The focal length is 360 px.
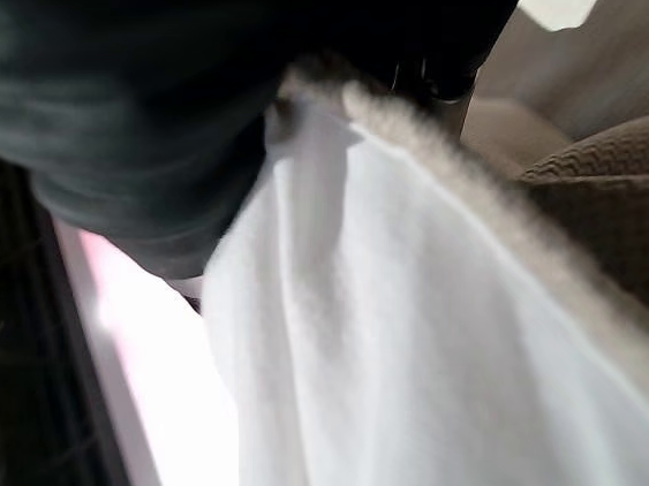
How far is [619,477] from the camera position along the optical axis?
0.226ft

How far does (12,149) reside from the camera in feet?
0.222

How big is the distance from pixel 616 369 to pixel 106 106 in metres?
0.103

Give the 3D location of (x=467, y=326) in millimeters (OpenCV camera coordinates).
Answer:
(31, 18, 79)

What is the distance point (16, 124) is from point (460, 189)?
0.282ft

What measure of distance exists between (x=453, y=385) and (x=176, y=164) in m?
0.073

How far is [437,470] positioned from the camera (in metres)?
0.072

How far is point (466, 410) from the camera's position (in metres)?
0.075

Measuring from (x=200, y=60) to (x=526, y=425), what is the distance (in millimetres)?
94

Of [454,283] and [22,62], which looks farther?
[454,283]

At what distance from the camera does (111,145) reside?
66 millimetres

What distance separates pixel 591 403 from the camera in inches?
2.83

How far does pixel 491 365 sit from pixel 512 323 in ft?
0.034

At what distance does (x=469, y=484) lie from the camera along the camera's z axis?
71 mm

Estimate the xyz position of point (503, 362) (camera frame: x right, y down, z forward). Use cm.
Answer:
(3.8, 2.6, 7.8)

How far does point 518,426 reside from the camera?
75 millimetres

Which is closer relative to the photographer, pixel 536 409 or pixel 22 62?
pixel 22 62

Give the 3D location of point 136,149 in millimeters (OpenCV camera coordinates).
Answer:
(-34, -17, 67)

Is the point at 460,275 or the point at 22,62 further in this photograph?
the point at 460,275

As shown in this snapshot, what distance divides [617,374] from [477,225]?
0.125 feet

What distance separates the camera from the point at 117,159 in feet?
0.224
